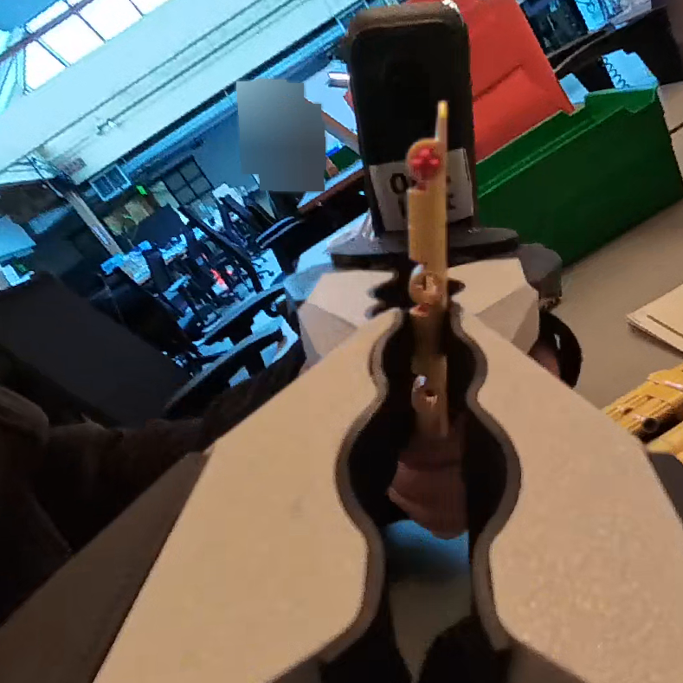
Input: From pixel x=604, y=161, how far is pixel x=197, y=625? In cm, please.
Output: 61.8
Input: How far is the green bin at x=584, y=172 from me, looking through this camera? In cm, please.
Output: 60.8
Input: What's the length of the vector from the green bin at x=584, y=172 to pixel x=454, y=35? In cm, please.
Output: 40.1
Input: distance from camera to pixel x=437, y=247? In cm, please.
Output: 13.7
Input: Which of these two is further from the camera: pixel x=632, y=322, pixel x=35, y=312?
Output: pixel x=35, y=312
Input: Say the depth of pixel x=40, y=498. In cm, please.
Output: 43.3
